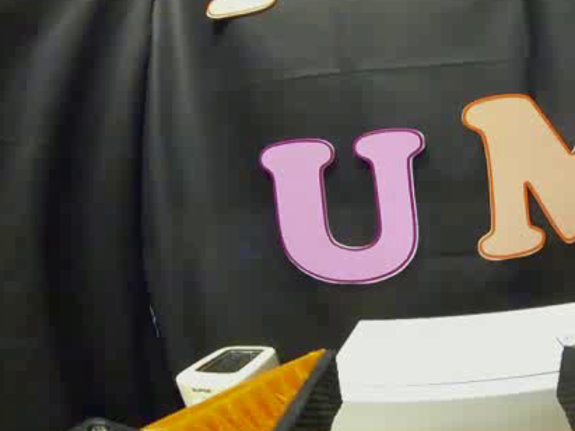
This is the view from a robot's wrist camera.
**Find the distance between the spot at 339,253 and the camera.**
76.1cm.

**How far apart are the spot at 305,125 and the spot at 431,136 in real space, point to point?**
22.3cm.

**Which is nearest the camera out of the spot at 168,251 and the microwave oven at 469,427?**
The microwave oven at 469,427.

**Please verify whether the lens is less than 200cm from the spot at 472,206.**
Yes.

